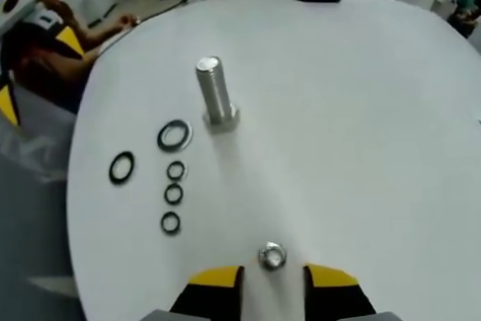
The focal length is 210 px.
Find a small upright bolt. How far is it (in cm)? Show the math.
Location: (273, 256)
Endpoints: (264, 248), (282, 266)
Size in the image = √((282 − 264)² + (266 − 248)²) = 25 px
Physical size ≈ 1.8 cm
Distance = focal length × physical size ÷ size in the image = 210 × 1.8 ÷ 25 = 15.1 cm
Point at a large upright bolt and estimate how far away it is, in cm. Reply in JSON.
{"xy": [213, 91], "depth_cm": 14.2}
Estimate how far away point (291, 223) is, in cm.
15.0
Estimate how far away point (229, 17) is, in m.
0.279
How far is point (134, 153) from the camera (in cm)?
17.5
